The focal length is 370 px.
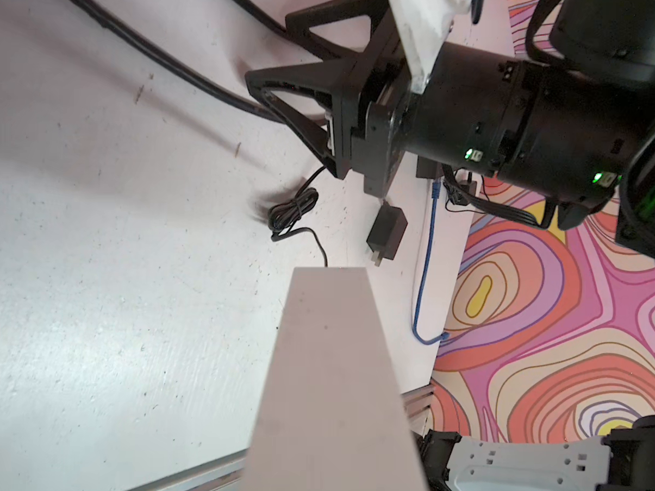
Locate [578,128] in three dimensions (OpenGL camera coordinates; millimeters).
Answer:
(117, 50, -170)

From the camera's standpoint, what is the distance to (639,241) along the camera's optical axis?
168 mm

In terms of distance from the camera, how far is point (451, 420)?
2.621 ft

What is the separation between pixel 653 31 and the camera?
0.447ft

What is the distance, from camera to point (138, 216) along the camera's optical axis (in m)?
0.20

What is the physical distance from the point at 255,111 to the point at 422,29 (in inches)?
5.01

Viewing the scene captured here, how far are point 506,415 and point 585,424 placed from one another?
0.439 feet

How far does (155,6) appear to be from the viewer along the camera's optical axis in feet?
0.61

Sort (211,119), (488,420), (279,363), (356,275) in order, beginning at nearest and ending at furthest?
(279,363)
(356,275)
(211,119)
(488,420)

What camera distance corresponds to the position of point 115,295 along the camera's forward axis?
198mm

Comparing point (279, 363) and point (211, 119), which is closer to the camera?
point (279, 363)

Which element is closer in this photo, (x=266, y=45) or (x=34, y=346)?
(x=34, y=346)

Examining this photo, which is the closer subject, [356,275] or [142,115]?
[356,275]

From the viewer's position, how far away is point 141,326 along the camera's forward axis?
214mm

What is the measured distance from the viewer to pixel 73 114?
6.57 inches

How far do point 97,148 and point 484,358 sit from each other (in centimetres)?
80.9

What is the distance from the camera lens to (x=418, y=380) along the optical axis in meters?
0.71

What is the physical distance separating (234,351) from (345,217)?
0.17m

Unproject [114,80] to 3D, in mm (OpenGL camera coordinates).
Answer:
(-103, 74, -178)

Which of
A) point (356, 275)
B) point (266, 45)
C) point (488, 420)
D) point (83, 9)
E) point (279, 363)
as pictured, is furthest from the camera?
point (488, 420)

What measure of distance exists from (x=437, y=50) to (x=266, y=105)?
10.8cm

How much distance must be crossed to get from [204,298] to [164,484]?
0.13m

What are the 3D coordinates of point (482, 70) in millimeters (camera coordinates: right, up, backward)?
(77, 81, -182)
